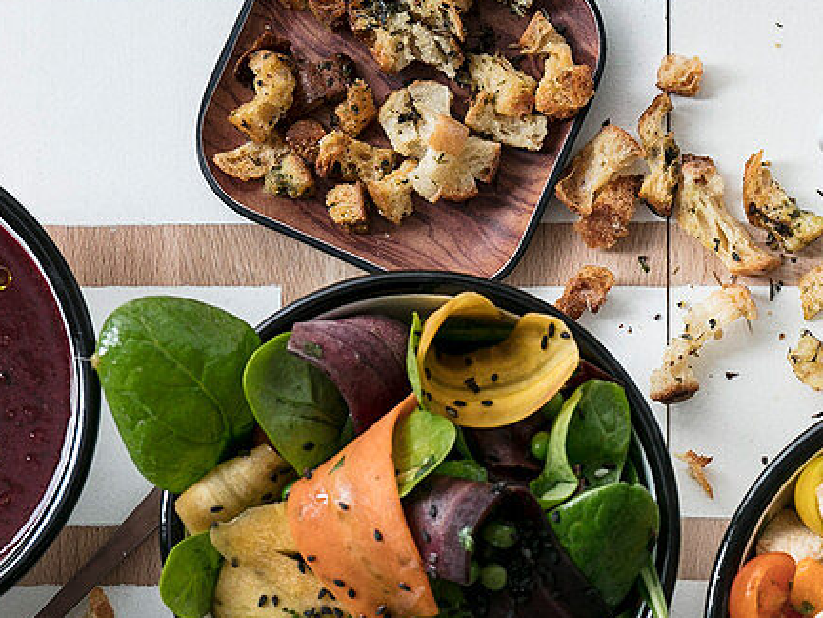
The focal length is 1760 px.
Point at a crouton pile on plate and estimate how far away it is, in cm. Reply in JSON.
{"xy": [402, 39], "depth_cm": 49.4}
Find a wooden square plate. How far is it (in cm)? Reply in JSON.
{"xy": [433, 222], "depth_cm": 50.0}
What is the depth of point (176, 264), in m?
0.506
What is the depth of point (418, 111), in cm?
49.7
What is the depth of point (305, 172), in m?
0.491
